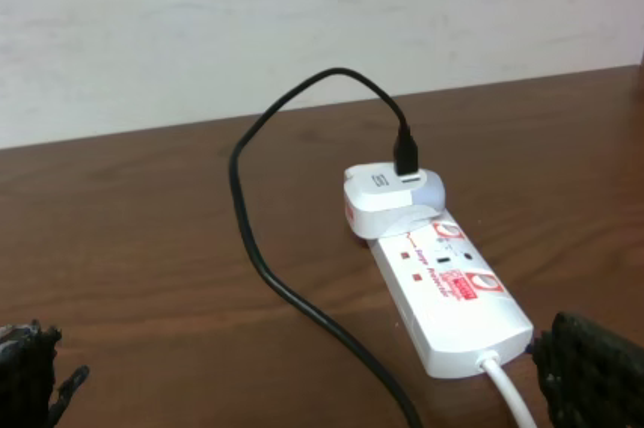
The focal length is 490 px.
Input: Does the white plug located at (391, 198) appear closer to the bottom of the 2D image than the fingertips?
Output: No.
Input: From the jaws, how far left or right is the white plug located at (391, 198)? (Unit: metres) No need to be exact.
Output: 0.07m to the right, more or less.
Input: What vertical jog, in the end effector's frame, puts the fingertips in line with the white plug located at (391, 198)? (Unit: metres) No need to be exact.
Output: Move 0.08m down.
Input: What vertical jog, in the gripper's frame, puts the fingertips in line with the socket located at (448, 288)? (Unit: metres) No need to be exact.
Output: Shift 0.11m down.
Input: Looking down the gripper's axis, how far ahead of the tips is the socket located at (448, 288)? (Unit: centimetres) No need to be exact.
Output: Around 17cm to go.
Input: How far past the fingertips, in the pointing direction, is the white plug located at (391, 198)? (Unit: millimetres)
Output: 235mm forward.
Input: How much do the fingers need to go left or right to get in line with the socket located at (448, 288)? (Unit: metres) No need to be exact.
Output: It's 0.10m to the right.
